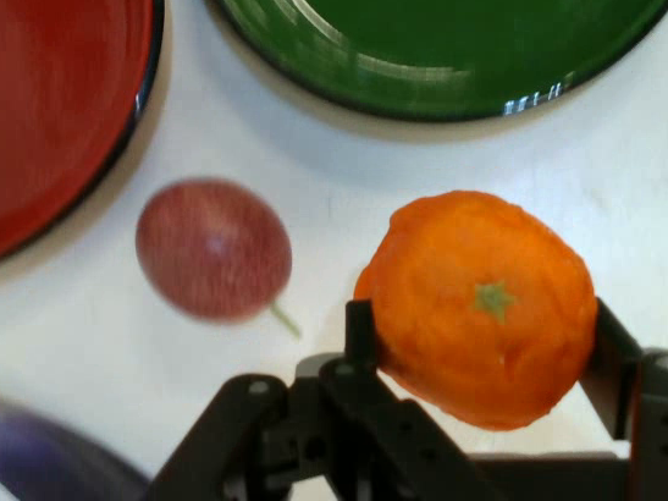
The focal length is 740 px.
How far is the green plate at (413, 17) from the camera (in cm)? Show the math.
True span ≈ 18.0 cm
Edge pixels: (230, 17), (660, 17)
Span in the image = 660 - 230 = 430 px
Depth = focal length * true span / span in the image = 740 * 18.0 / 430 = 31.0 cm
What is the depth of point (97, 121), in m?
0.347
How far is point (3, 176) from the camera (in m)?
0.350
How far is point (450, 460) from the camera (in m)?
0.100
